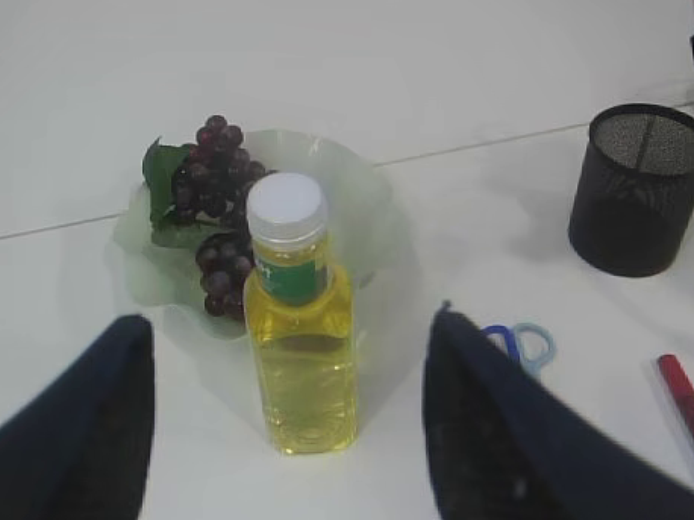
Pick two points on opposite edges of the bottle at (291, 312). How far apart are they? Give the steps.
Physical size ≈ 5.8 cm
Edges: (246, 315), (352, 310)
Size in pixels = sqrt((352 - 246)^2 + (315 - 310)^2) = 106 px
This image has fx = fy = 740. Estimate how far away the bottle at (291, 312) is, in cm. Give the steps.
Depth = focal length * physical size / size in pixels = 740 * 5.8 / 106 = 40.5 cm
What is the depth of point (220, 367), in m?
0.537
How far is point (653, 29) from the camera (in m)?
0.804
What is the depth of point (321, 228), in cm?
37.1
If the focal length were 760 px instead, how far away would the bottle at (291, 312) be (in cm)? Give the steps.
Depth = focal length * physical size / size in pixels = 760 * 5.8 / 106 = 41.6 cm
